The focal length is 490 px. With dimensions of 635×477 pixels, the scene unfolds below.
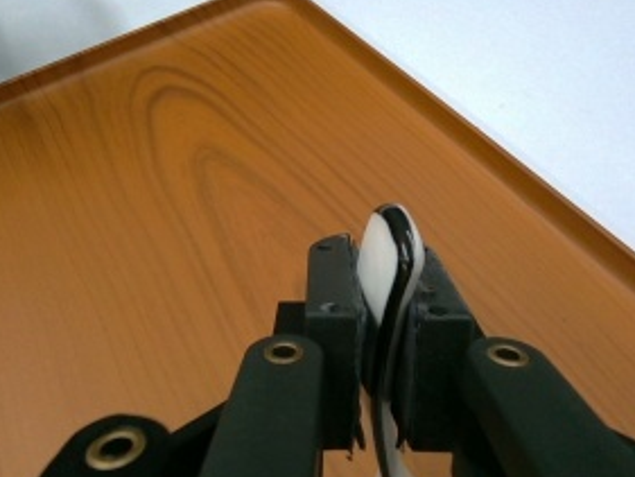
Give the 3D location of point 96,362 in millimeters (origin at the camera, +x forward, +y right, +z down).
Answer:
(206, -93, 52)

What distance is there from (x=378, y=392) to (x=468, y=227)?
15.9 cm

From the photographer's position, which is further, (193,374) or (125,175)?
(125,175)

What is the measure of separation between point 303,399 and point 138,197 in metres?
0.223

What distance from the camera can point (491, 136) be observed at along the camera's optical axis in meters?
0.264

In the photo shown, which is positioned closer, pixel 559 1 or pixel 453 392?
pixel 453 392

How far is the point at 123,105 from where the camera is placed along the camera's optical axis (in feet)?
1.007

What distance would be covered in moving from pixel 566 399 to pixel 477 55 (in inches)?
11.45

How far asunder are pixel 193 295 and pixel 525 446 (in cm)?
18.6

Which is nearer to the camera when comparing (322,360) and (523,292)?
(322,360)

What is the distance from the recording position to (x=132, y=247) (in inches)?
9.44

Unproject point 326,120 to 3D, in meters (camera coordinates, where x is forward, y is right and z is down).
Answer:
(0.280, 0.005, -0.067)

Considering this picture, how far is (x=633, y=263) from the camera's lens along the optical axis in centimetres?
20.1

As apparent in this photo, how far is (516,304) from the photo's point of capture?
7.99 inches

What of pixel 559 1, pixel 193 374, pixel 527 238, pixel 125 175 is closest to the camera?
pixel 193 374

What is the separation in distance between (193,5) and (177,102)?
0.396ft

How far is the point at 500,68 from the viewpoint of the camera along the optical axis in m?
0.297

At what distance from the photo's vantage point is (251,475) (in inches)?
1.90

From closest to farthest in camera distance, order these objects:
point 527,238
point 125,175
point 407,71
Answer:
point 527,238 < point 125,175 < point 407,71

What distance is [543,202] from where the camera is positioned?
227 mm

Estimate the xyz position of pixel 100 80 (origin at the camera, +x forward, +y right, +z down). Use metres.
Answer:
(0.324, -0.144, -0.105)

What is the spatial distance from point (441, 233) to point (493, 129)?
8.0 cm

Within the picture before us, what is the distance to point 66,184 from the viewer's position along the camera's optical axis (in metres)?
0.270
